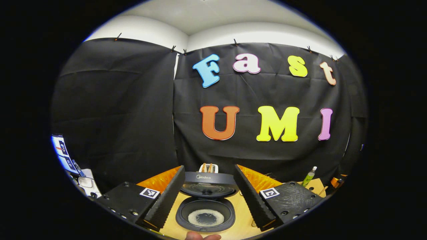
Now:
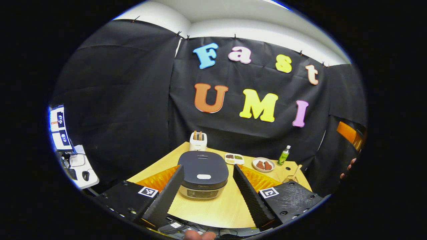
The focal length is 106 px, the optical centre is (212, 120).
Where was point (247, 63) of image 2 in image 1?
[256, 73]
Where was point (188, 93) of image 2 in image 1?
[195, 119]
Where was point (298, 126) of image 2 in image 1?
[324, 139]
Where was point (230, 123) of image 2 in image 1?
[245, 150]
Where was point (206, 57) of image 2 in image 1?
[208, 73]
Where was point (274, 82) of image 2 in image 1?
[292, 92]
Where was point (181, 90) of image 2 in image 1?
[187, 115]
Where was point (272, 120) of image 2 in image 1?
[295, 138]
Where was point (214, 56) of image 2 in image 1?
[216, 70]
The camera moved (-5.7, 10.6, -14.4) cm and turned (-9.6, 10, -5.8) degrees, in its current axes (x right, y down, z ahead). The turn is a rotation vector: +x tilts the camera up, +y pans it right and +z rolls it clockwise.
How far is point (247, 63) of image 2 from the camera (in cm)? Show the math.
In image 1: (256, 73)
Lens distortion: too large to triangulate
Estimated depth: about 81.1 cm
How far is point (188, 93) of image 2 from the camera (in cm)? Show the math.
In image 1: (195, 119)
Lens distortion: too large to triangulate
Estimated depth: about 95.5 cm
